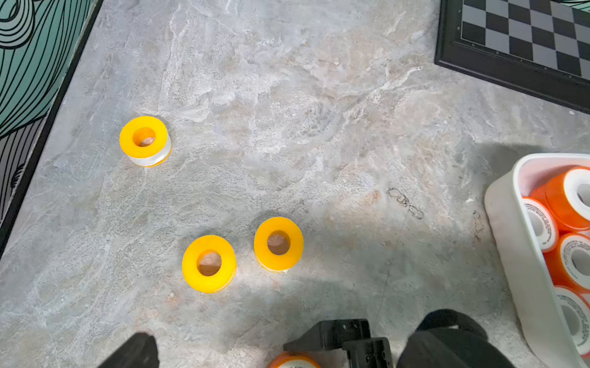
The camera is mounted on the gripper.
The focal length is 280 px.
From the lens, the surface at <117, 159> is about 0.364 metres away.
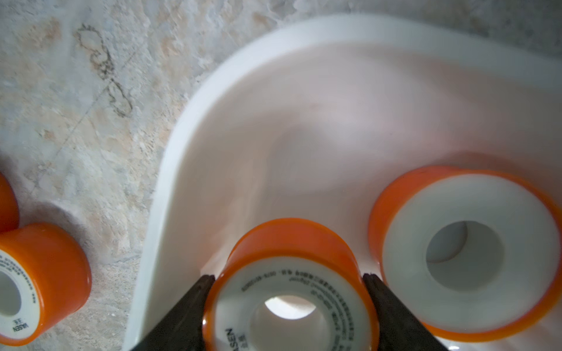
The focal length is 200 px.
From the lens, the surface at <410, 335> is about 0.062 metres away.
